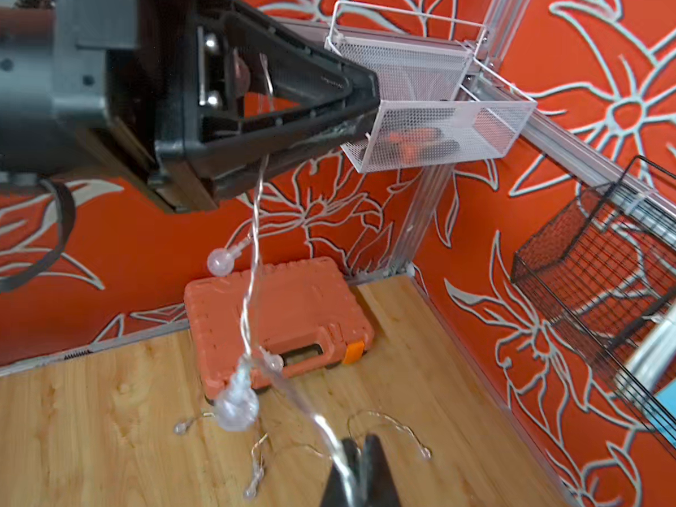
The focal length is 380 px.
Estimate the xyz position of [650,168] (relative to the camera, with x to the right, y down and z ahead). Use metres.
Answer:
(0.372, -0.094, 0.426)

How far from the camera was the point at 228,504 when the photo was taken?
1.580 ft

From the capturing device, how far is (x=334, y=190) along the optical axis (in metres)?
0.65

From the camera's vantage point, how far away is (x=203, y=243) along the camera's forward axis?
60.1 cm

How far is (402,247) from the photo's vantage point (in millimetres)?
832

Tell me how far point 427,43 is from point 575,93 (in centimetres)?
20.9

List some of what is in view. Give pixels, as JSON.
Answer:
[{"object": "string lights", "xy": [237, 399]}]

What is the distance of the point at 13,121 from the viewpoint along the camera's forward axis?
0.421 ft

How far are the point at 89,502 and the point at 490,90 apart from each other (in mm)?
725

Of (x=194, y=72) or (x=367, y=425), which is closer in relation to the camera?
(x=194, y=72)

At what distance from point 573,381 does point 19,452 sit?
73.7cm

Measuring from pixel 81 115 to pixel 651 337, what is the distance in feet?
1.49

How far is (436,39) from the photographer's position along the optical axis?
53.4 centimetres

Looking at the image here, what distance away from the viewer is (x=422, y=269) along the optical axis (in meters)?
0.82

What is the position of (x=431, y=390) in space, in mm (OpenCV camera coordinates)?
(161, 217, 644)

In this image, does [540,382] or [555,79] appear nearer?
[555,79]

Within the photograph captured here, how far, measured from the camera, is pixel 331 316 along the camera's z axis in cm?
63.7

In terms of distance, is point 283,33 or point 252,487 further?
point 252,487
